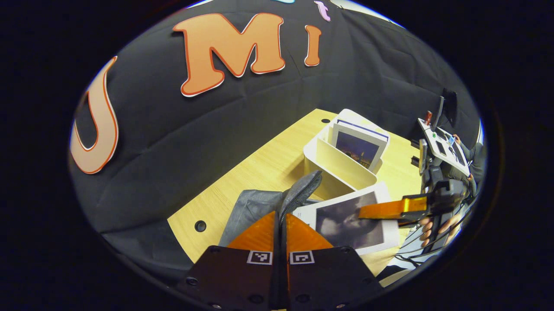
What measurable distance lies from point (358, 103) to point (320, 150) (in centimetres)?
91.9

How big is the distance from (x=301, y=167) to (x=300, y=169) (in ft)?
0.04

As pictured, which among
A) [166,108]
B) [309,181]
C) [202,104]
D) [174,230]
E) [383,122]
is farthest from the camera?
[383,122]

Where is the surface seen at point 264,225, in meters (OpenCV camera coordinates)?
(-0.011, 0.067, 0.109)

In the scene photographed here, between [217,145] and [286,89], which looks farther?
[286,89]

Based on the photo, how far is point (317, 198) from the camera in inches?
17.78

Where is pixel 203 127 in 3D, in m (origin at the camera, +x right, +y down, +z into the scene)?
(-0.218, -0.103, 0.362)

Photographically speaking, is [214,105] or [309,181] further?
[214,105]

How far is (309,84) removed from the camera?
65.2 centimetres

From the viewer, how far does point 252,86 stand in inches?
15.70

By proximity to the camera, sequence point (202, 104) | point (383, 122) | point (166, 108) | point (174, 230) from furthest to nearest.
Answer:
point (383, 122), point (174, 230), point (202, 104), point (166, 108)

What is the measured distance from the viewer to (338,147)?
1.336ft

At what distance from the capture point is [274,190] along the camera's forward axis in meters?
0.49

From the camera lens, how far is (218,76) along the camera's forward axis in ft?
0.93

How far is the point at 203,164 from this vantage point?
44.6 cm

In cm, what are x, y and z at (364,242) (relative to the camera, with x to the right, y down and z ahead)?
(10.5, 11.6, 11.0)

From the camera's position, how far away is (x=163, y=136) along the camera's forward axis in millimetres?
273

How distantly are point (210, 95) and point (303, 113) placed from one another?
23.88 inches

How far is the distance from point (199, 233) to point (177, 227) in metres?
0.13

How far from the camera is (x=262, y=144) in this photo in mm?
658

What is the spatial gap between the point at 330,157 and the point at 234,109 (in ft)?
1.17

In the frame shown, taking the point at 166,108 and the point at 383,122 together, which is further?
the point at 383,122

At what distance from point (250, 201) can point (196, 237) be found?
0.916ft
